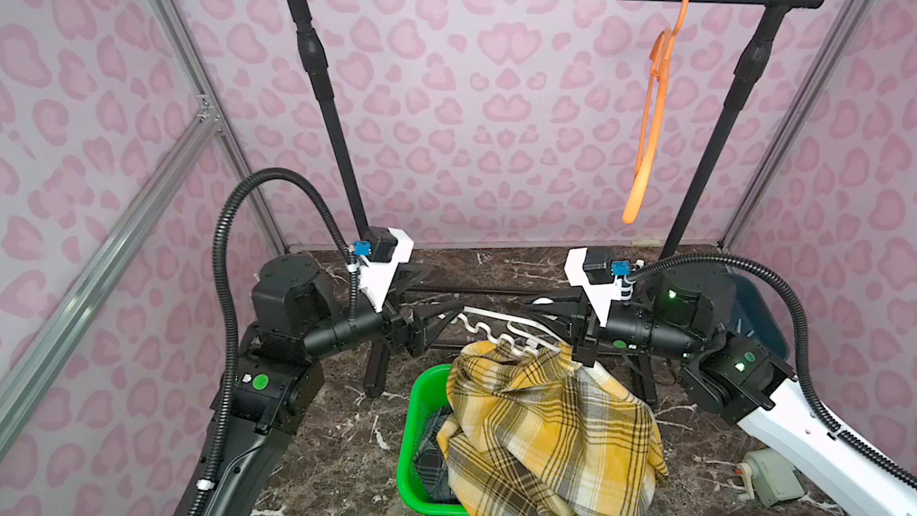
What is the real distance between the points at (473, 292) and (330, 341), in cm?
65.4
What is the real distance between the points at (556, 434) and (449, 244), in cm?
67.9
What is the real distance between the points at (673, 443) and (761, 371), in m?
0.486
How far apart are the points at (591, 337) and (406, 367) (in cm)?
57.8
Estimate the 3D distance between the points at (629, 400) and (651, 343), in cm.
12.9
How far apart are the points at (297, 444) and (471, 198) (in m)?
0.675
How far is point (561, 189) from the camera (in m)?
1.146
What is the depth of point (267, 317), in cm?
45.8
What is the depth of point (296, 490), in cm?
85.3
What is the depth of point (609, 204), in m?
1.188
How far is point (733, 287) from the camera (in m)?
0.456
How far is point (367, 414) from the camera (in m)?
0.947
